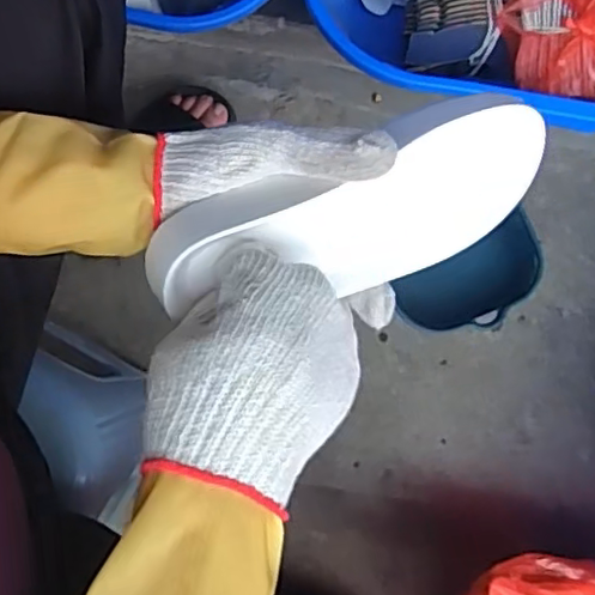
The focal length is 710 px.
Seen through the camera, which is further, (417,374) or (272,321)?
(417,374)

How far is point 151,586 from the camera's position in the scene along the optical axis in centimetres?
30.4

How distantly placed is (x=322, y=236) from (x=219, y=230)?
6.7cm

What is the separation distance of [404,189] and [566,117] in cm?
35.6

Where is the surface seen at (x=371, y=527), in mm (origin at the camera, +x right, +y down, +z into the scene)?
(82, 262, 866)

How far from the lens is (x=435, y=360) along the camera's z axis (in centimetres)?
90.0

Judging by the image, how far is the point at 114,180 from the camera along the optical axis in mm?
375

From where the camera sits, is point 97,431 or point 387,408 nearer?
point 97,431

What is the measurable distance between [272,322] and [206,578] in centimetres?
11.3

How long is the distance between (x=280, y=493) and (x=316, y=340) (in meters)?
0.07

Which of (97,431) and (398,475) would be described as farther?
(398,475)

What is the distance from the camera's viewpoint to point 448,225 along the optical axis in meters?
0.45

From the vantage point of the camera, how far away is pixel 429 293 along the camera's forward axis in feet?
2.74

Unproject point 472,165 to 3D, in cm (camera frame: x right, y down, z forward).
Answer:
(10.4, -8.0, 43.2)

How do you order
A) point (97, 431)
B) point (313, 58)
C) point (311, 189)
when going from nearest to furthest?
1. point (311, 189)
2. point (97, 431)
3. point (313, 58)

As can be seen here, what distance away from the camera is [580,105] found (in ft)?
2.26

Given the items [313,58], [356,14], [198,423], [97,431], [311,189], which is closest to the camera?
[198,423]

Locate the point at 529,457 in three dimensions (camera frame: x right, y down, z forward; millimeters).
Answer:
(271, 186, 899)

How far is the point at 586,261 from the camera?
3.065ft

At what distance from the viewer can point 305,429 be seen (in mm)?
342

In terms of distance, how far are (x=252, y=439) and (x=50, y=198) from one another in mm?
166

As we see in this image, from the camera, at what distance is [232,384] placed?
324 millimetres

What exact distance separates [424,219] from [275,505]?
0.20m
